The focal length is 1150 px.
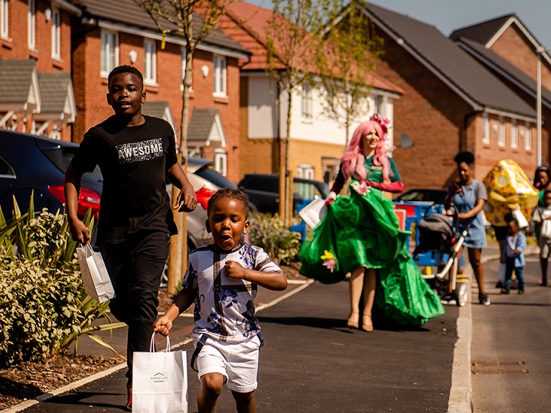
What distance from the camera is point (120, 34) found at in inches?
1392

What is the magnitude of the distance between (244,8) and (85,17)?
2068cm

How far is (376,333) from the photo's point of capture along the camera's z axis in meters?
10.8

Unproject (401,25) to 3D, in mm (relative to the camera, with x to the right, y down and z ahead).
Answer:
(6366, -9164, 58090)

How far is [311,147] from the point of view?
154 feet

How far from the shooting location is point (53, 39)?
31.0 metres

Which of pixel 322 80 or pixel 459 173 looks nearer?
pixel 459 173

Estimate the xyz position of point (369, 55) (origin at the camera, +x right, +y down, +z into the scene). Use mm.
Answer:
(2995, -4833, 36754)

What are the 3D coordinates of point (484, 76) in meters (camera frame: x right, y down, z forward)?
(11.28, -7.06, 61.89)

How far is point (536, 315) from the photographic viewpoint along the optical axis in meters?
13.8

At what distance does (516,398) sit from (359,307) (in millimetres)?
3136

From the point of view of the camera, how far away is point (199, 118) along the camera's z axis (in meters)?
38.9

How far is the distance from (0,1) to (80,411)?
2144cm

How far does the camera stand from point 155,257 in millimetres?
6639

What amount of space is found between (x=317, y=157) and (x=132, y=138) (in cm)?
4099

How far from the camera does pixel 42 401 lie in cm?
665

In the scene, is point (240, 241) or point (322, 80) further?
point (322, 80)

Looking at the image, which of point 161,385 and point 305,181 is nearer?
point 161,385

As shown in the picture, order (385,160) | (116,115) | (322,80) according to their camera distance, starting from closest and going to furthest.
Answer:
(116,115) < (385,160) < (322,80)

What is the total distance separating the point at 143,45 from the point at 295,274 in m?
20.4

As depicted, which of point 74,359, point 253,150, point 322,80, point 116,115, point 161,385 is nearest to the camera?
point 161,385

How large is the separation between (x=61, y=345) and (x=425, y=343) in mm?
3581

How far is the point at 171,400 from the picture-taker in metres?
5.21
